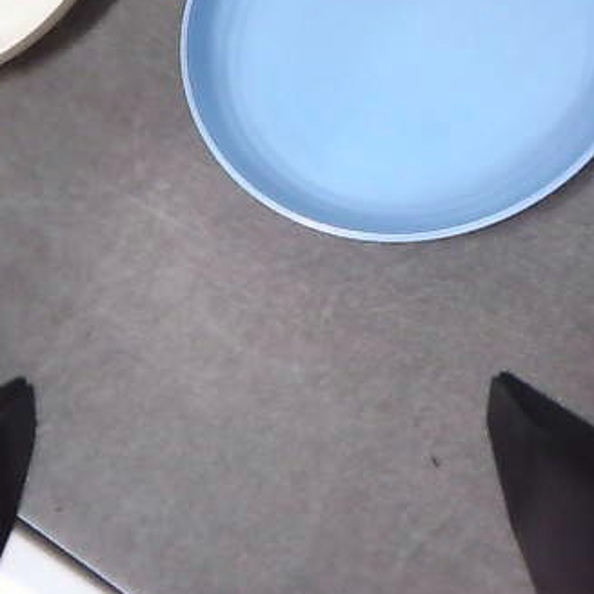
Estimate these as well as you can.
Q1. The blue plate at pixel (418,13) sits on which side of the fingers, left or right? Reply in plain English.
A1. To grasp the blue plate at pixel (418,13), the jaws have to slide right.

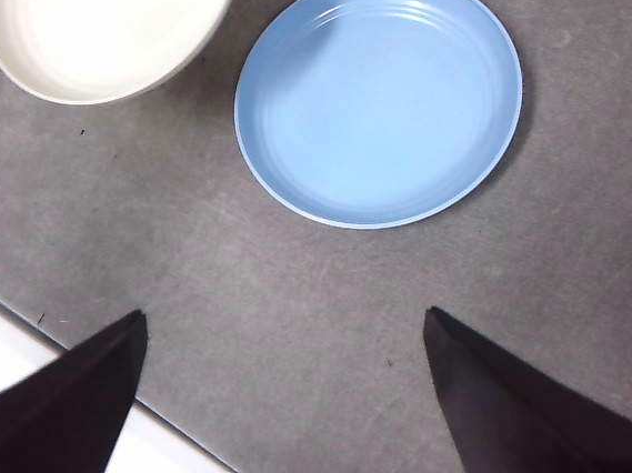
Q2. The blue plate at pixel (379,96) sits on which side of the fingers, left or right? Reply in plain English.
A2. To grasp the blue plate at pixel (379,96), the jaws have to slide right.

